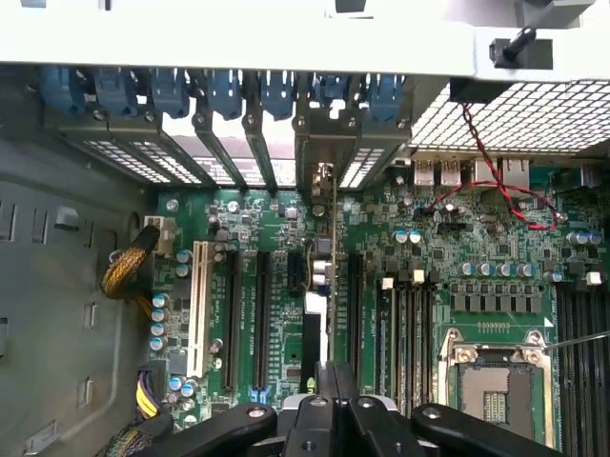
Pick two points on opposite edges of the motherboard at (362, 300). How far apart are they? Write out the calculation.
Physical size ≈ 27.6 cm
Edges: (154, 293), (560, 308)
Size in pixels = √((560 − 154)² + (308 − 293)²) = 406 px
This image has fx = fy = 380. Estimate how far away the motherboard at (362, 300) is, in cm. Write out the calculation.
Distance = focal length × physical size ÷ size in pixels = 380 × 27.6 ÷ 406 = 25.8 cm
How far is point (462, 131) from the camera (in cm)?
19.7
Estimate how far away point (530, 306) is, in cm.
24.9
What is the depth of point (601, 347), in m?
0.251
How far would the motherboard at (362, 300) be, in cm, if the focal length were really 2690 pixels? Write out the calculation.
Distance = focal length × physical size ÷ size in pixels = 2690 × 27.6 ÷ 406 = 182.9 cm
